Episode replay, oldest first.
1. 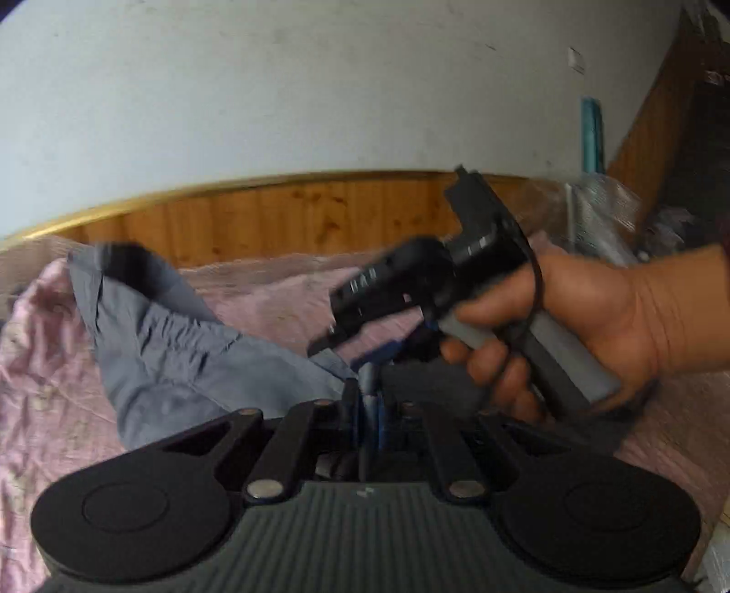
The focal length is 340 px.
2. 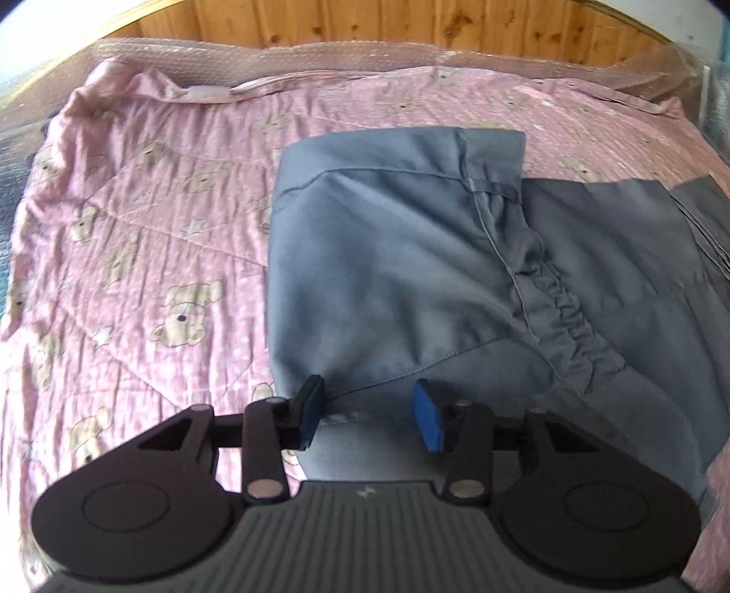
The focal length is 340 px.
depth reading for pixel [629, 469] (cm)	5.2
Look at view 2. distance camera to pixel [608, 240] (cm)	23.3
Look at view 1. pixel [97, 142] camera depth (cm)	41.4
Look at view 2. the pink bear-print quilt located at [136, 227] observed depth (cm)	28.5
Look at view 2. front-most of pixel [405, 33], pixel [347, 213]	pixel [347, 213]
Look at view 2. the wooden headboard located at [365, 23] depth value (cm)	37.8
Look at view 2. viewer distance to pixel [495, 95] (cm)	42.5
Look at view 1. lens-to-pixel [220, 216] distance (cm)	58.5
